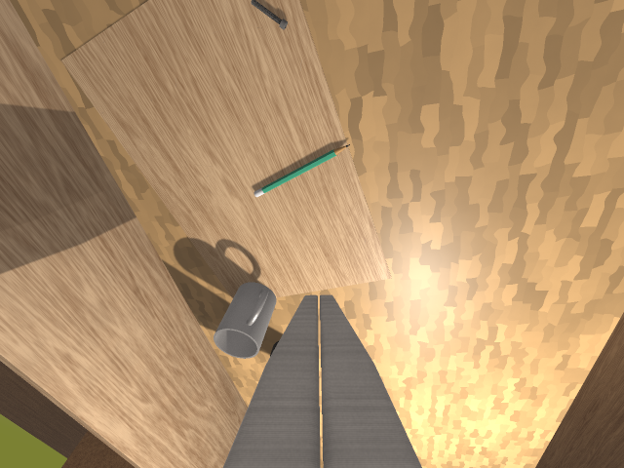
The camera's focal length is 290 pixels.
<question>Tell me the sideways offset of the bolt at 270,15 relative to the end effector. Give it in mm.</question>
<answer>left by 44</answer>
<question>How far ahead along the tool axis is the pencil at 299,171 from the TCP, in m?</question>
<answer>0.237</answer>
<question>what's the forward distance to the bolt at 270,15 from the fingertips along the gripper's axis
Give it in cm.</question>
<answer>25.6</answer>
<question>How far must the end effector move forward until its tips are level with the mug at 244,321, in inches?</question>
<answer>6.3</answer>
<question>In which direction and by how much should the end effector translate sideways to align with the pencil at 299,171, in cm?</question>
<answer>left by 1.9</answer>
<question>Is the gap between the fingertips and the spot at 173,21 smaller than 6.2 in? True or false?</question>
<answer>false</answer>
